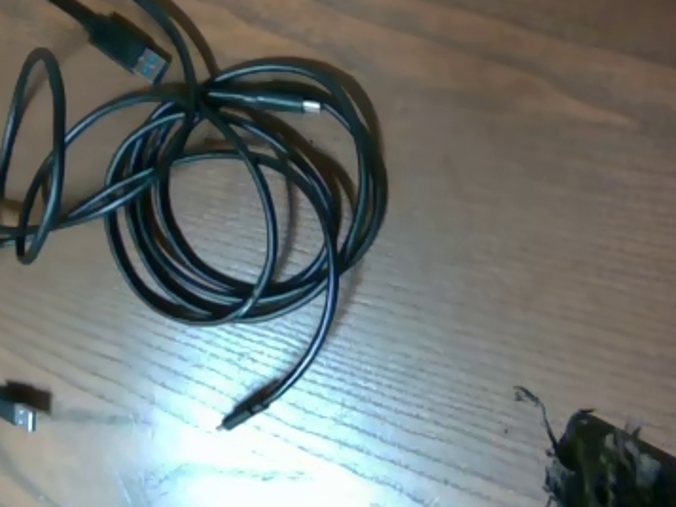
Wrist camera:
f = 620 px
Looking at this photo, what's the depth of the surface at <302, 42>?
A. 0.26 meters
B. 0.41 meters
C. 0.65 meters
D. 1.02 meters
=> A
Give the depth of the surface at <14, 209> relative to the camera.
A. 0.29 meters
B. 1.03 meters
C. 0.55 meters
=> A
Depth of the surface at <347, 12> from the viewer?
A. 0.10 meters
B. 0.26 meters
C. 0.06 meters
D. 0.16 meters
=> B
How much is the distance from the surface at <336, 367> to the surface at <14, 209>?
A. 0.09 meters
B. 0.18 meters
=> B
For this image, determine the depth of the surface at <336, 367>.
A. 0.10 meters
B. 0.46 meters
C. 0.28 meters
D. 0.17 meters
=> C
Distance of the surface at <169, 27> relative to the surface at <661, 86>?
A. 0.40 meters
B. 0.83 meters
C. 0.20 meters
D. 0.10 meters
=> C
Distance between the surface at <302, 42> and the surface at <347, 12> please
Round it.
=> 0.02 meters.
camera to the surface at <169, 27> distance pls
A. 0.43 meters
B. 0.27 meters
=> B
